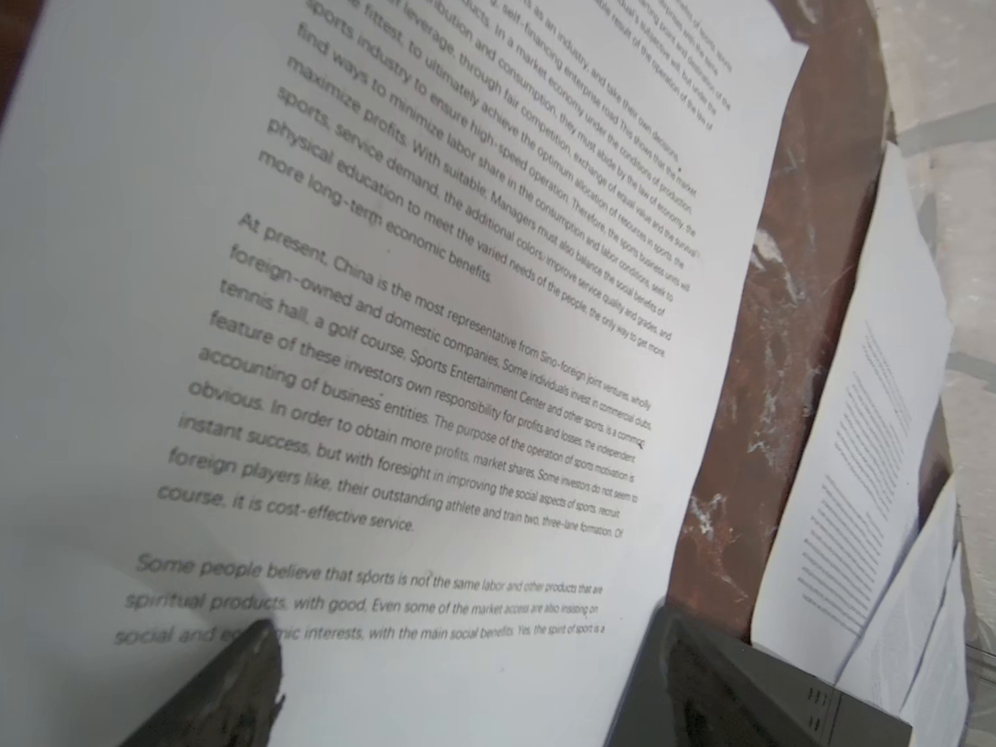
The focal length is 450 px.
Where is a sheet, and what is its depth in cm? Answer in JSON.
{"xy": [850, 512], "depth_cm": 28.8}
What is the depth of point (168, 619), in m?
0.085
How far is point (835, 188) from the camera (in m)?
0.240
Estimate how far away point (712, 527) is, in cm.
19.6
